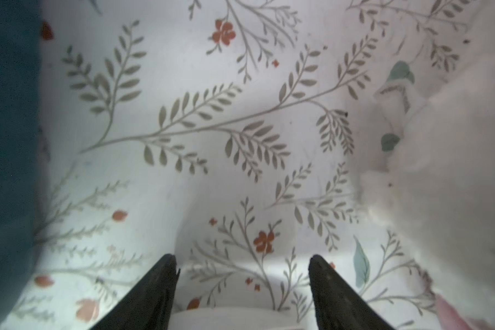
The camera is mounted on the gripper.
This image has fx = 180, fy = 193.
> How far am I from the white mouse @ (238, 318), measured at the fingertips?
1.5 in
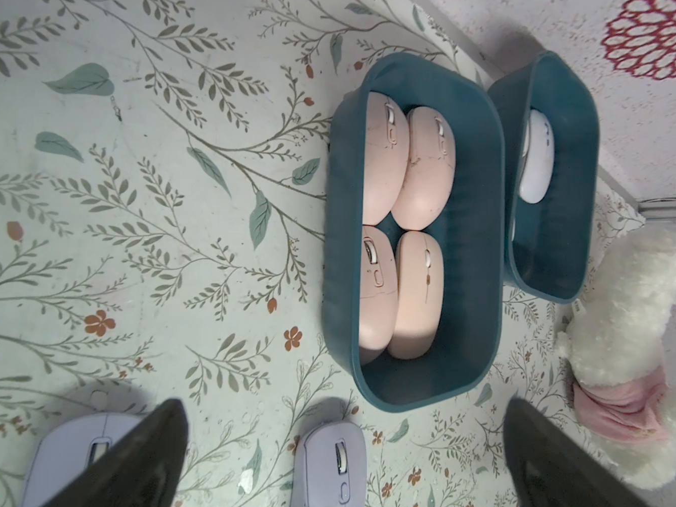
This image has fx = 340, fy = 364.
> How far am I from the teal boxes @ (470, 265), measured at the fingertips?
10.3 in
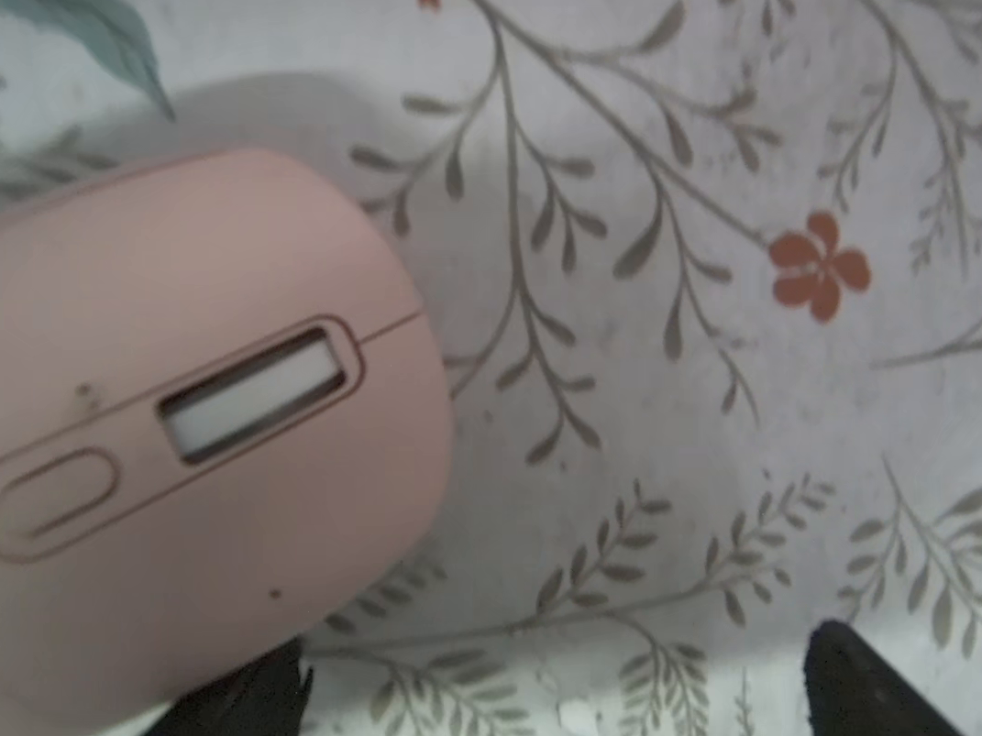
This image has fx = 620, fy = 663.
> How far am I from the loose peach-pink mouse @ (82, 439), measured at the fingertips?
2.8 in
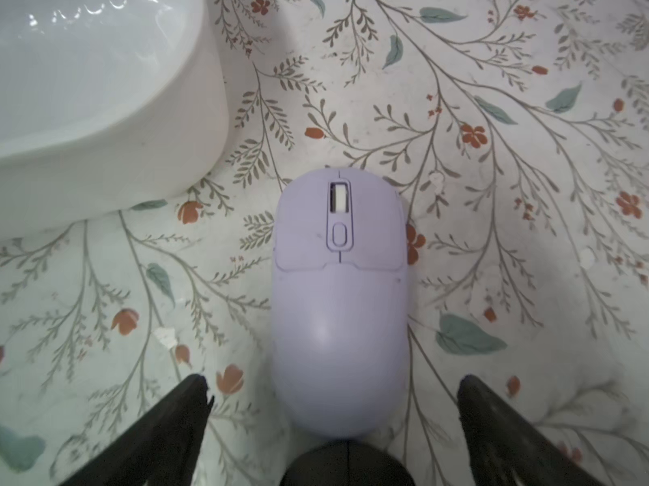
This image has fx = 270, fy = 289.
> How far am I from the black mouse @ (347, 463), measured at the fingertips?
1.2 in
